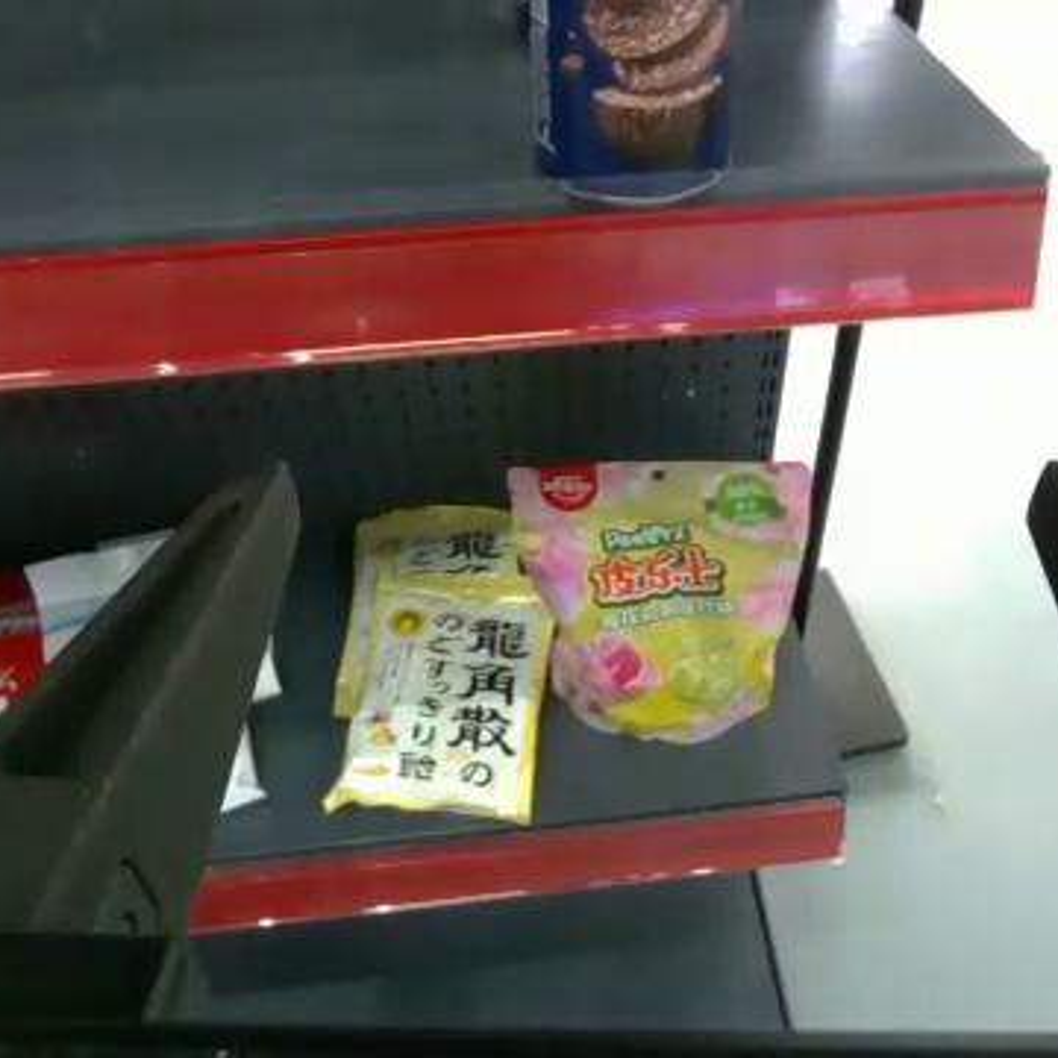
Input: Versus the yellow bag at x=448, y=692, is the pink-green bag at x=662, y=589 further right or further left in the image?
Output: Right
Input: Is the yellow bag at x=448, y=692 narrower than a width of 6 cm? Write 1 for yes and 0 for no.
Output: 0
